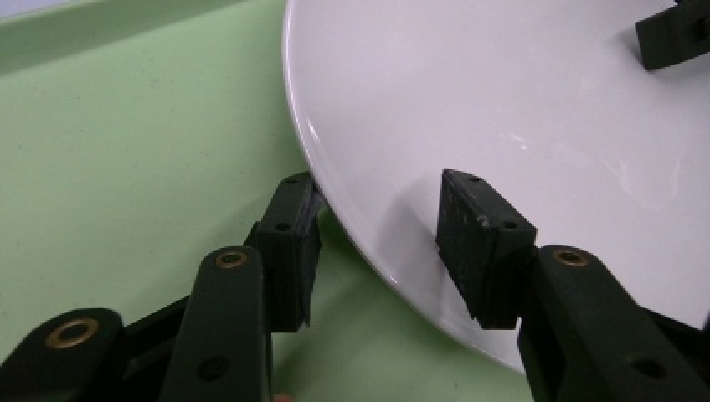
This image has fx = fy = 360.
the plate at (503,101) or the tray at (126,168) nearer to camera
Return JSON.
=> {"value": "tray"}
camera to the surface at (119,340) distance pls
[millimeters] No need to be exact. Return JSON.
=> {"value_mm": 55}
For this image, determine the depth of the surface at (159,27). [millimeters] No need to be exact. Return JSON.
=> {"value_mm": 132}
